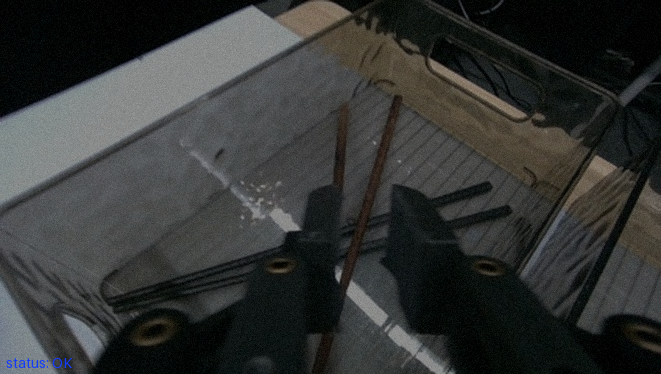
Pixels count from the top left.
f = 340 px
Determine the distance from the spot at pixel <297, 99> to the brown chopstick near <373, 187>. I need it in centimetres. 7.7 cm
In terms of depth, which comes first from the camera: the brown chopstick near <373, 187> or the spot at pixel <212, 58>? The brown chopstick near <373, 187>
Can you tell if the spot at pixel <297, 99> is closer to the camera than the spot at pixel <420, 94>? Yes
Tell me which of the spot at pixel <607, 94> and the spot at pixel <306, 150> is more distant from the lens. The spot at pixel <306, 150>
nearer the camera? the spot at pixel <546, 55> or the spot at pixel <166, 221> The spot at pixel <166, 221>
